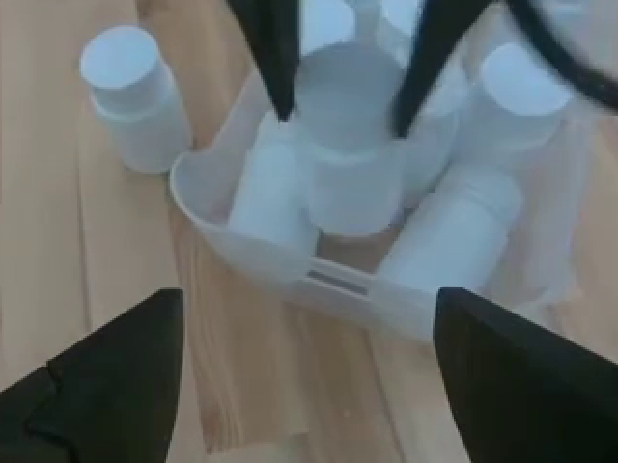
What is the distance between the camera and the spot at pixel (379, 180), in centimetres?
22.9 cm.
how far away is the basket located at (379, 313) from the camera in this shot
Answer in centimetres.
27.1 cm.
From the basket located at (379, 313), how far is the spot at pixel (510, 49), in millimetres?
120 mm.
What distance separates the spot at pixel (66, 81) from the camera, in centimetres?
35.0 cm.
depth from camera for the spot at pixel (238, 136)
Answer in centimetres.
30.9 cm.
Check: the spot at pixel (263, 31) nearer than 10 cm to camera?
Nope.
